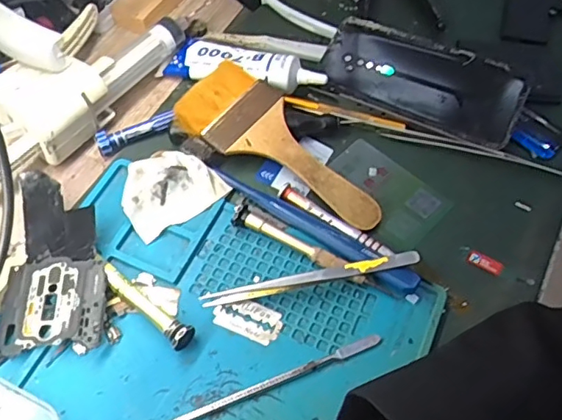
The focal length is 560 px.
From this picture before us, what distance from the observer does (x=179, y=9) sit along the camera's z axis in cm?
50.8

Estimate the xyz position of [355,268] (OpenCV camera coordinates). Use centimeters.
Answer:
(4.6, 3.6, 34.6)

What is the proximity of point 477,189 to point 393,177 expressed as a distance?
0.057m

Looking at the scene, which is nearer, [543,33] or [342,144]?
[342,144]

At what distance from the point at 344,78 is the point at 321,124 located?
0.061 meters

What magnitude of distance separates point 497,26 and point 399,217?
8.93 inches

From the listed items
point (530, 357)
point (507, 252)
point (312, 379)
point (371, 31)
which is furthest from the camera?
point (371, 31)

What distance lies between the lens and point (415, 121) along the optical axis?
0.423 metres

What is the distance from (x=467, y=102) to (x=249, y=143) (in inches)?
6.62

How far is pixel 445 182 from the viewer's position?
0.395 m

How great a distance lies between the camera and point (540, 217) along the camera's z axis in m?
0.380

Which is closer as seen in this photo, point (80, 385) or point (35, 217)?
point (80, 385)

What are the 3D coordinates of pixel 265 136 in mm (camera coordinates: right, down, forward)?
(-11, -53, 399)

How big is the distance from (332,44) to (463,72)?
0.350ft

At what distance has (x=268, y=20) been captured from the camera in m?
0.499

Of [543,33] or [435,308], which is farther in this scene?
[543,33]

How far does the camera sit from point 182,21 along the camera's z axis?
1.491 ft

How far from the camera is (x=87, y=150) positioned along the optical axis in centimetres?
42.0

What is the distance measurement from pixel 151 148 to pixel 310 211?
0.131 meters

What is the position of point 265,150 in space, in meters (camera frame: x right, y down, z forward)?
(-0.011, -0.042, 0.395)

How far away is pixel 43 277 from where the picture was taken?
34.9cm

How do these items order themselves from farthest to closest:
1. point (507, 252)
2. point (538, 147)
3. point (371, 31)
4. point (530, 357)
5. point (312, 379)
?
point (371, 31) > point (538, 147) > point (507, 252) > point (312, 379) > point (530, 357)

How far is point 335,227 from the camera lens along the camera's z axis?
372 mm
